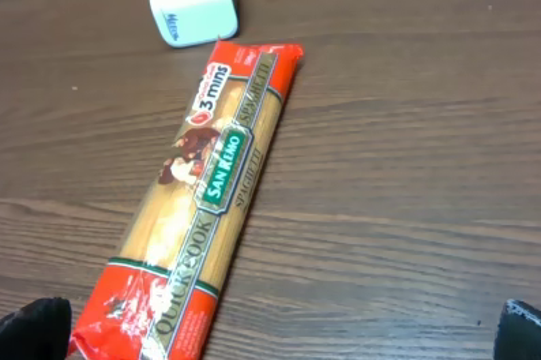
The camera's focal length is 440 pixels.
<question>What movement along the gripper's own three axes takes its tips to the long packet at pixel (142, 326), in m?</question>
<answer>left by 0.083, down by 0.128 and forward by 0.126</answer>
